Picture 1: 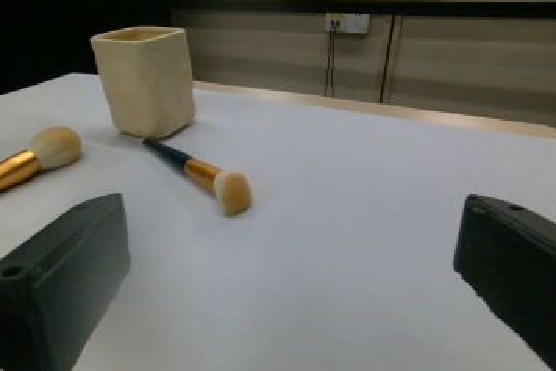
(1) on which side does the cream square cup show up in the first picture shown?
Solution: left
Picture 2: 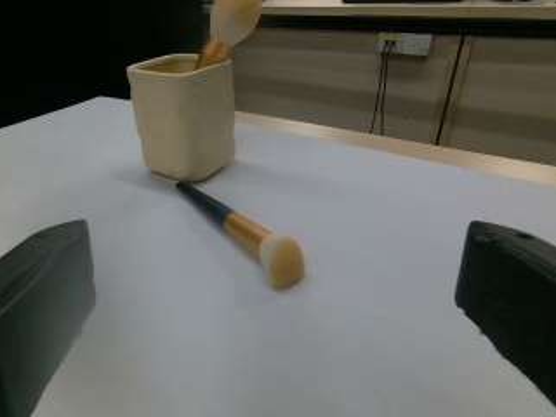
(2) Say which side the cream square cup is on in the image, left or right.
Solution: left
